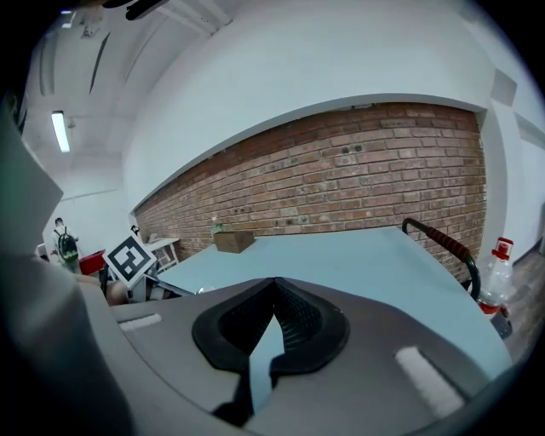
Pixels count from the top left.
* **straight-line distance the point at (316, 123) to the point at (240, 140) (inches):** 19.3
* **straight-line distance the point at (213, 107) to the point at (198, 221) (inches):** 37.7
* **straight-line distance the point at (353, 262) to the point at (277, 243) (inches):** 16.1
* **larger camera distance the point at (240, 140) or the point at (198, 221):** point at (198, 221)
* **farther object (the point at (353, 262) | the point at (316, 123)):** point at (316, 123)
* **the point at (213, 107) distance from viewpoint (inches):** 25.5
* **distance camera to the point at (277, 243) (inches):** 27.8
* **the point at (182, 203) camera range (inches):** 46.3
